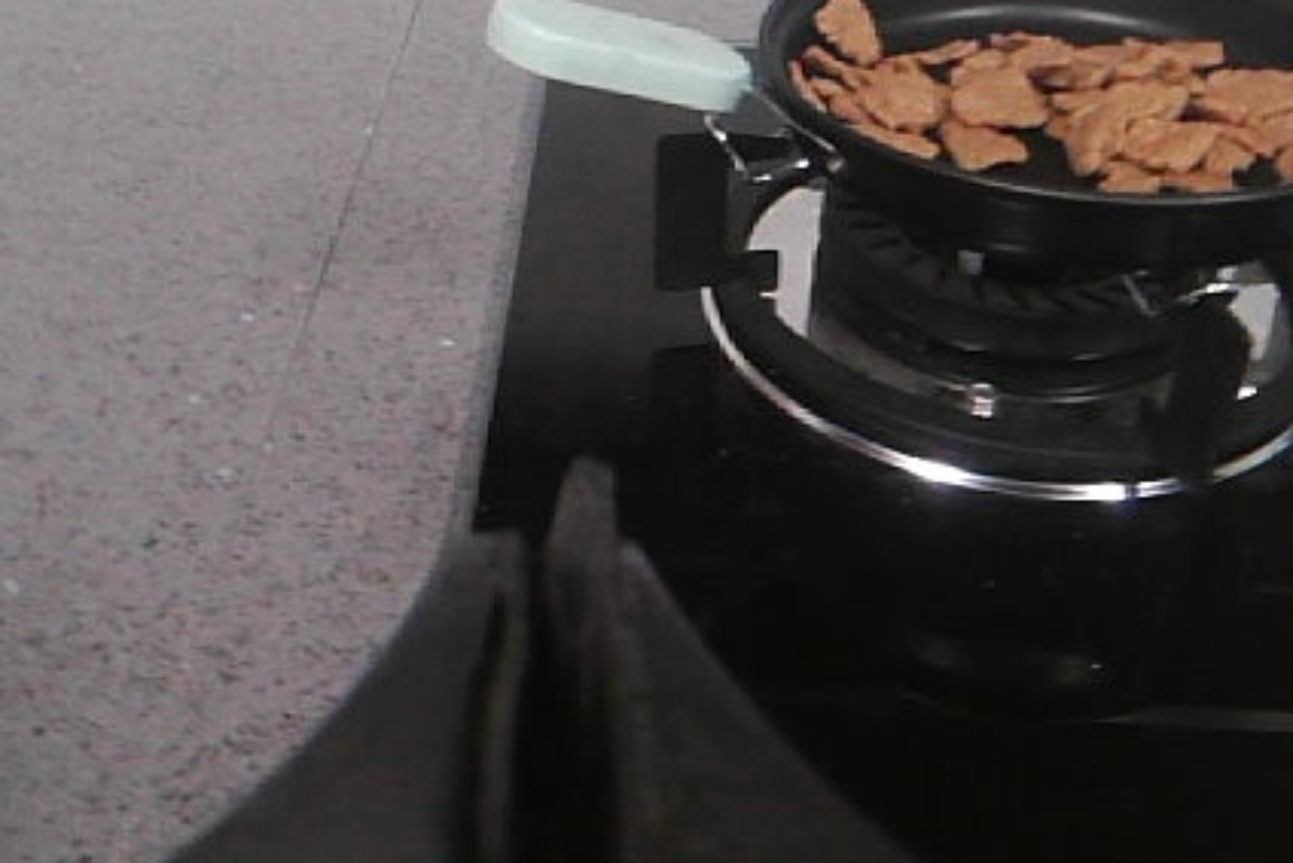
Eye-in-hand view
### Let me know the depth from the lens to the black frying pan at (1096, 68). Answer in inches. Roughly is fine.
16 in.

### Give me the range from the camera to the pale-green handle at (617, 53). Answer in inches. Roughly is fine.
13 in.

